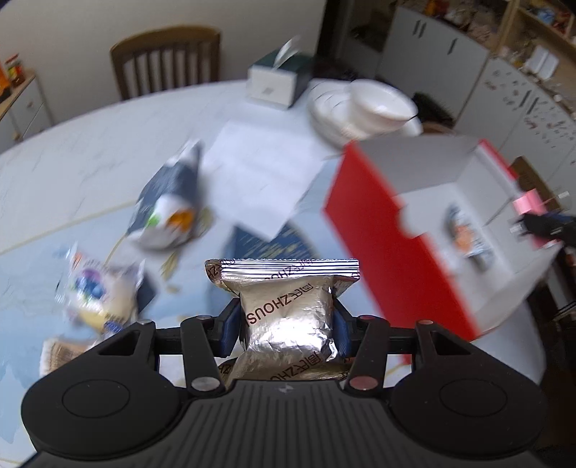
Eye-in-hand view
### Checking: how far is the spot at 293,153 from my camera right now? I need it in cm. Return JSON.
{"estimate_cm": 38.7}

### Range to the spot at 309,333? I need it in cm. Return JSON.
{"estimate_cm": 12.2}

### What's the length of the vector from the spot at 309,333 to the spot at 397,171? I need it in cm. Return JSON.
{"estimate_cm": 27.5}

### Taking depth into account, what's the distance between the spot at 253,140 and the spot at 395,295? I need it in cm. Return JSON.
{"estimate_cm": 30.0}

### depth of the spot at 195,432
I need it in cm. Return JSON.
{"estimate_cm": 4.2}

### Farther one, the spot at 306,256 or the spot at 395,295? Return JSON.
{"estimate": "spot at 306,256"}

